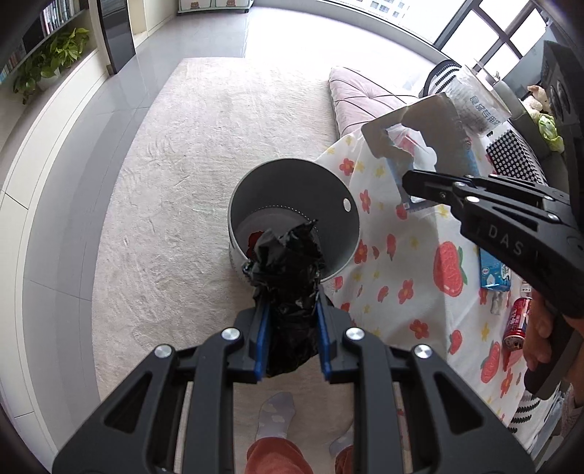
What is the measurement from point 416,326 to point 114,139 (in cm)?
108.2

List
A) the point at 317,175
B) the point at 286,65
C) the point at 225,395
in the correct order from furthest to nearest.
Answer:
the point at 286,65, the point at 317,175, the point at 225,395

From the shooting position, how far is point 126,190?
22.38 inches

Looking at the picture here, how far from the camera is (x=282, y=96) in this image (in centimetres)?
81.5

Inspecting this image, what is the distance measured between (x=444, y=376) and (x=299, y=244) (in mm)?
80

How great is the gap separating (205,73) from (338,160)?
78.5 cm

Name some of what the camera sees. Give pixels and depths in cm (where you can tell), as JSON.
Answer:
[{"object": "grey trash bin", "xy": [343, 204], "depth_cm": 41.5}, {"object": "beige carpet", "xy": [175, 175], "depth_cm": 62.1}, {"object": "red can", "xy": [517, 323]}, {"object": "pack", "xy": [420, 131], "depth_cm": 12.9}, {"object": "flowered cloth", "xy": [412, 270], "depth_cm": 32.3}, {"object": "crumpled black plastic bag", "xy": [285, 270], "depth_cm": 9.7}]

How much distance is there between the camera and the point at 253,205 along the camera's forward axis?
522mm

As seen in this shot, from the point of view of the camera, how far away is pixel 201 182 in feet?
2.077

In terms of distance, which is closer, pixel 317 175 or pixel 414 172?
pixel 414 172

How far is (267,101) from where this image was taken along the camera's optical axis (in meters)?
0.789

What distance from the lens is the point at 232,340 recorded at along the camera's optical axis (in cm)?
7.4

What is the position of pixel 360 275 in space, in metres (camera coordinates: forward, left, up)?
(0.558, -0.174, -0.099)

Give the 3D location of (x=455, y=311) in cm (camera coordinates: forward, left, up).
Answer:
(23.5, -22.1, -10.1)

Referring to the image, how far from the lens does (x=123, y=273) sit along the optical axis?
503mm

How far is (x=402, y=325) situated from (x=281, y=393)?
402mm

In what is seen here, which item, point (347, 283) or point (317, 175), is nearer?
point (317, 175)

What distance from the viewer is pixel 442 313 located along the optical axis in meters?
0.236
